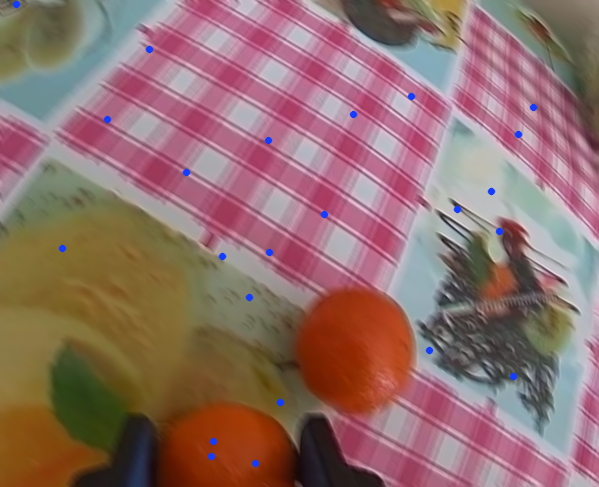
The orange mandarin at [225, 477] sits 9.7 cm from the camera.
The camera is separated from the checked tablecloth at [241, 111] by 17.7 cm.
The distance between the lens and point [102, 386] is 12.5 cm.
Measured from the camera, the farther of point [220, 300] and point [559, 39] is point [559, 39].
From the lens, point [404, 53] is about 22.9 cm away.
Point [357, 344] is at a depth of 12.8 cm.
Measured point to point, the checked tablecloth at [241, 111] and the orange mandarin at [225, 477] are 12.7 cm apart.
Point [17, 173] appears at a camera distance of 13.6 cm.
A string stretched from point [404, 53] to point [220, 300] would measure 15.7 cm.
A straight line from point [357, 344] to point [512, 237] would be 12.4 cm long.
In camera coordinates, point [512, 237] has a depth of 21.5 cm.
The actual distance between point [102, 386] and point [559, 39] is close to 40.0 cm.
